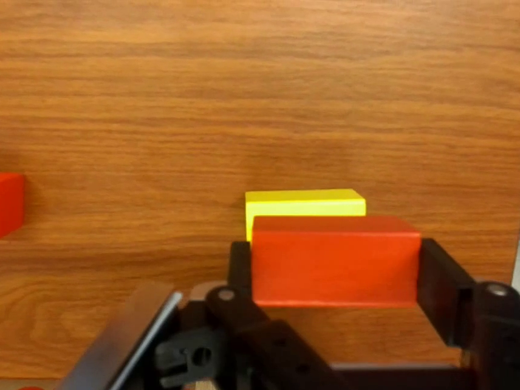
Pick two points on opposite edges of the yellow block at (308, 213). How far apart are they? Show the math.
True size ≈ 5.9 cm
Endpoints: (245, 216), (366, 211)
Apparent size = √((366 − 245)² + (216 − 211)²) = 121 px
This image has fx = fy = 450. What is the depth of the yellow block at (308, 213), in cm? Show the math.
Distance from the camera = focal length × true size / apparent size = 450 × 5.9 / 121 = 21.9 cm
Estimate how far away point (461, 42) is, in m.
0.236
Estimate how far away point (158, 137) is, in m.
0.243
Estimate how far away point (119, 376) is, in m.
0.091
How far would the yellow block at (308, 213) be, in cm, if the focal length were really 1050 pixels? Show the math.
Distance from the camera = focal length × true size / apparent size = 1050 × 5.9 / 121 = 51.2 cm
